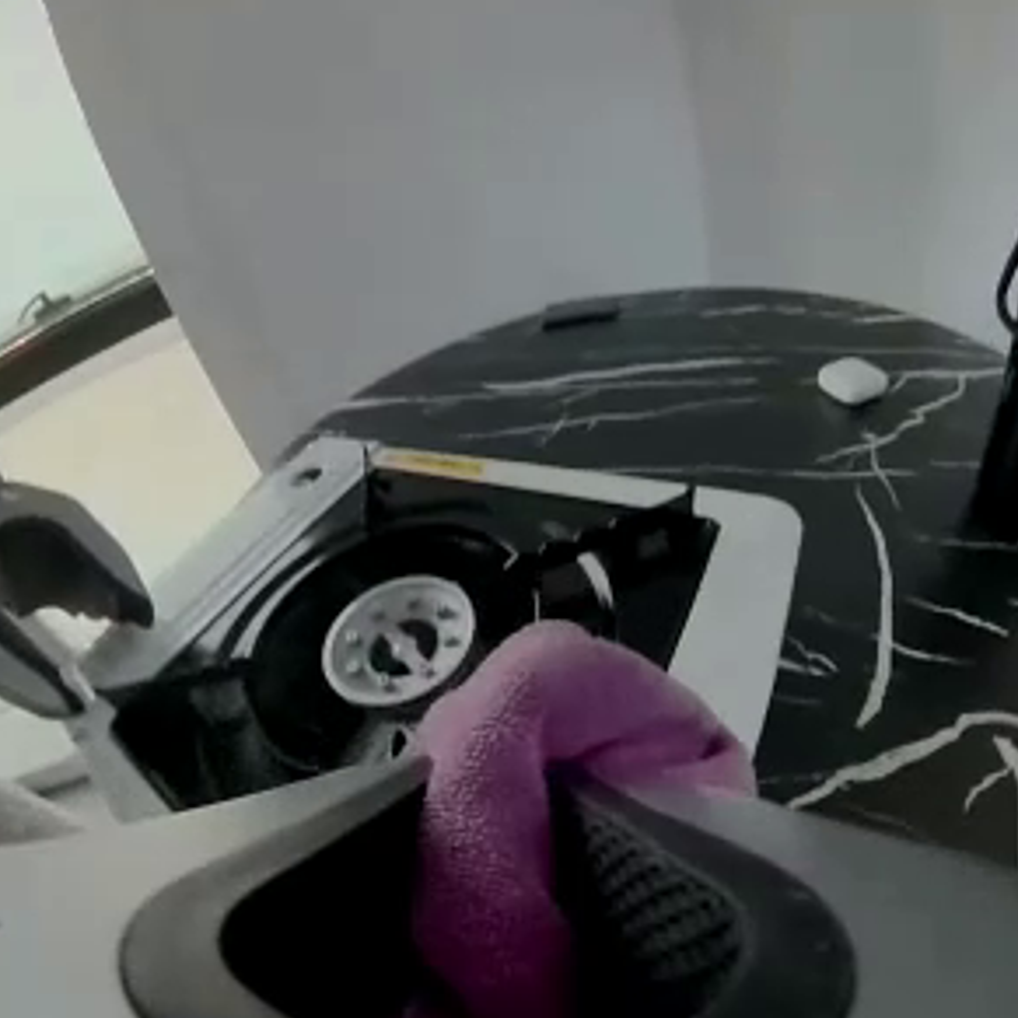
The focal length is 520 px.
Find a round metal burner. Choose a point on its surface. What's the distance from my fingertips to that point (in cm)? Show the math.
Where the fingertips would meet: pixel (465, 757), depth ≈ 10.7 cm
Round metal burner: pixel (397, 645), depth ≈ 22.0 cm
Forward = object depth − fingertip depth = 22.0 − 10.7 = 11.3 cm
Right of the fingertips ≈ -3.7 cm
Down from the fingertips ≈ 0.5 cm
Straight-line distance = √(forward² + right² + down²) = √(11.3² + (-3.7)² + 0.5²) = 11.9 cm
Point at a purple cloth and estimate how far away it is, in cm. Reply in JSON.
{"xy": [481, 956], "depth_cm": 7.4}
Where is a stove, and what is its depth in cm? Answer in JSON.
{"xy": [365, 575], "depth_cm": 25.0}
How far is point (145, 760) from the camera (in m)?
0.190
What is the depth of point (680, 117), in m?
0.882
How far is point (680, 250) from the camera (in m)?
1.040
